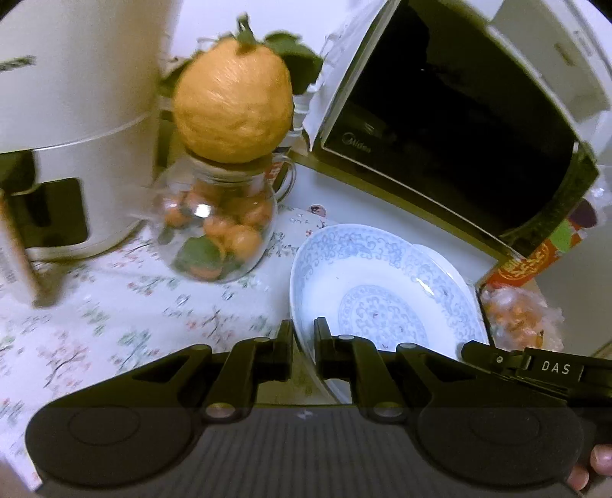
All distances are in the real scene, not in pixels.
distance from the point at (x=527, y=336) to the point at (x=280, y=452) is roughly 70.0 centimetres
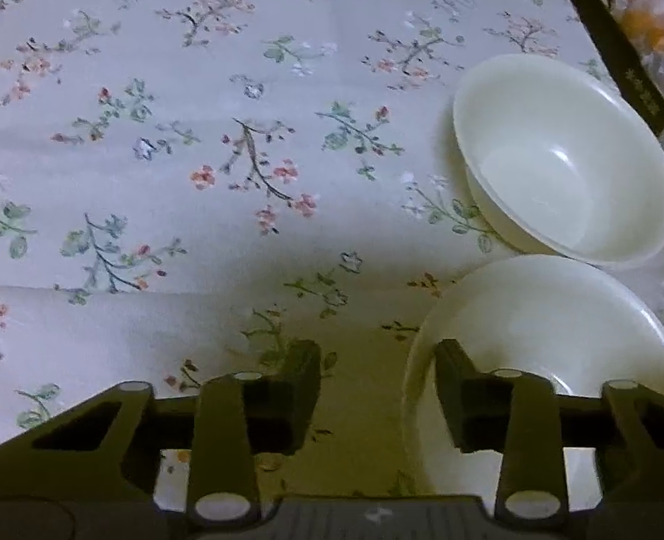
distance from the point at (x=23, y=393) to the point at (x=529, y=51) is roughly 31.6 centimetres
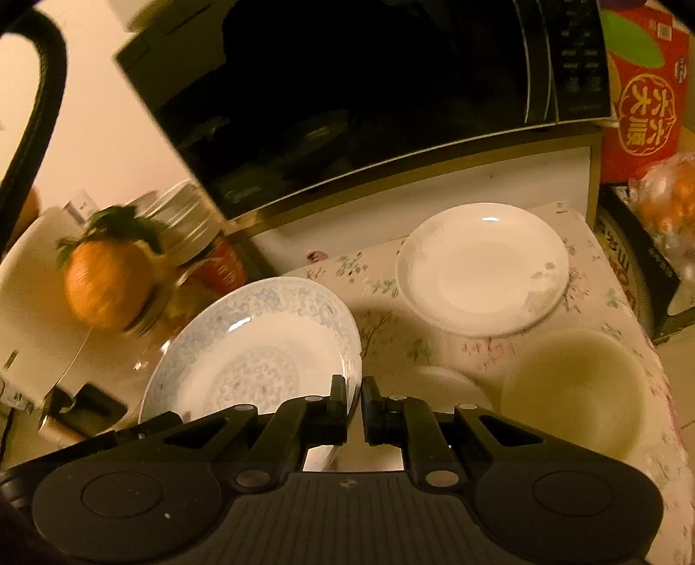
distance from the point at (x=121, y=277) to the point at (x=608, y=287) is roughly 44.0 centimetres
